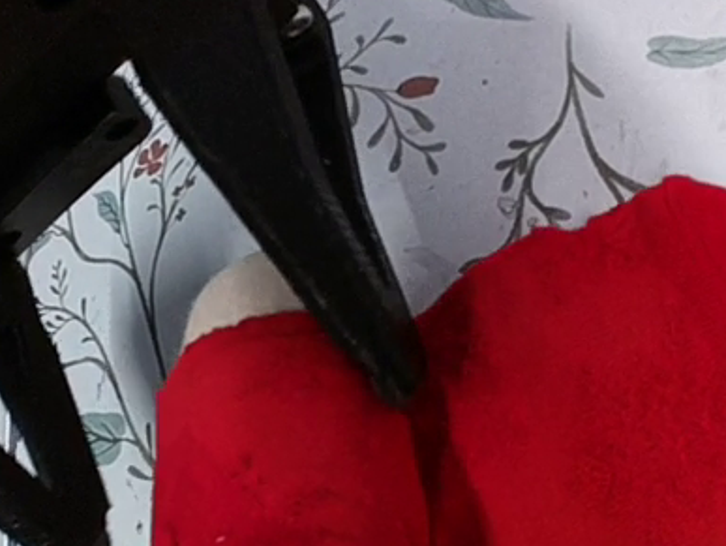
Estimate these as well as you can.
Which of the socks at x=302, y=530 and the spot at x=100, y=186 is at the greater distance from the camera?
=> the spot at x=100, y=186
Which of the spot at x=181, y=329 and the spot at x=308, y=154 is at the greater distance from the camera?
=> the spot at x=181, y=329
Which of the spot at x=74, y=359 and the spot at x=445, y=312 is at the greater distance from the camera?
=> the spot at x=74, y=359
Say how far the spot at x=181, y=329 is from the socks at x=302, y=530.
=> approx. 9.0 centimeters
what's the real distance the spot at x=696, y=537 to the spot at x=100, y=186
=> approx. 20.8 centimeters
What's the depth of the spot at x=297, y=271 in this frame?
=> approx. 8.1 centimeters
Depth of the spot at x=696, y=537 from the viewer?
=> approx. 7.8 centimeters
